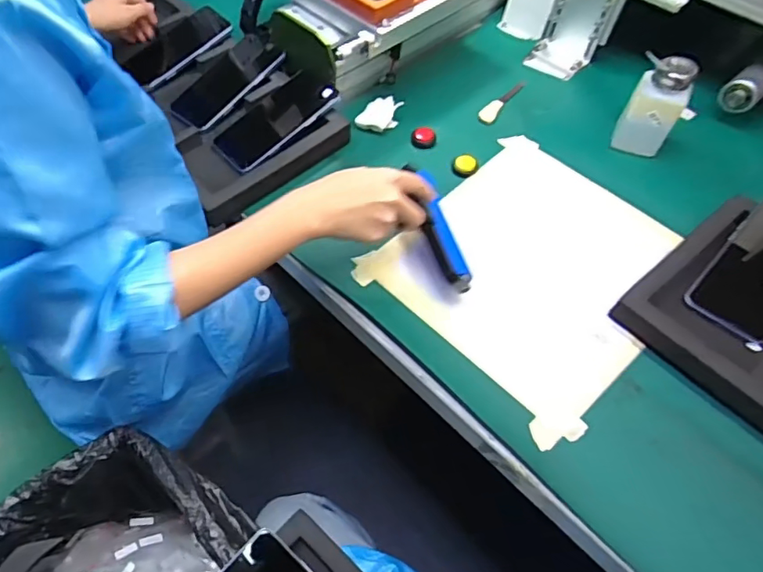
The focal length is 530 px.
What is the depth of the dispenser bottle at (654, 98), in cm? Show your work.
Endpoints: (677, 56), (634, 155)
True size: about 13.2 cm
Size in the image = sqrt((677 - 634)^2 + (155 - 56)^2) = 108 px
Distance from the camera = focal length * true size / size in the image = 530 * 13.2 / 108 = 64.8 cm
